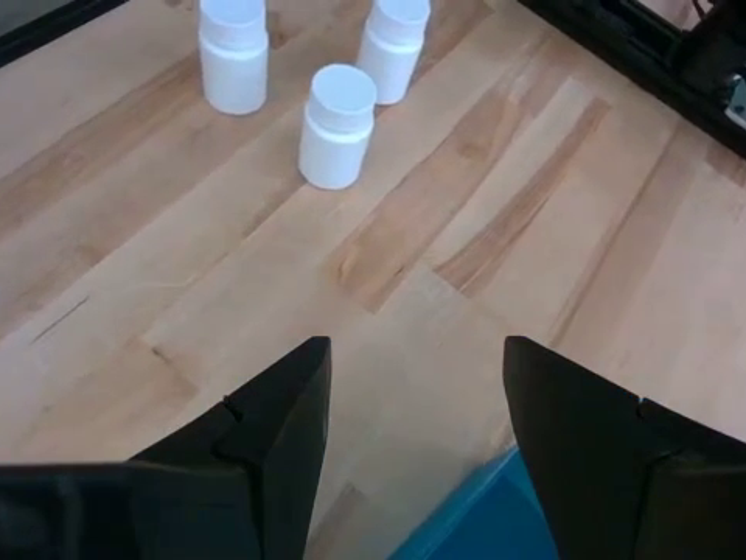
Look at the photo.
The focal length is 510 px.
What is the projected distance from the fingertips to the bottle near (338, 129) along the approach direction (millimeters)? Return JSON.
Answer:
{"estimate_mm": 194}
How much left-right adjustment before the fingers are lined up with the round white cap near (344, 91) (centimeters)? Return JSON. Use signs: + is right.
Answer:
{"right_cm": -3.0}
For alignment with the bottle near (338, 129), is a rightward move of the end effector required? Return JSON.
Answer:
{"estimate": false}
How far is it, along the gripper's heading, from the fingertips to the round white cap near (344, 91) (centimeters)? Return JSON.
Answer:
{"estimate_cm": 19.5}
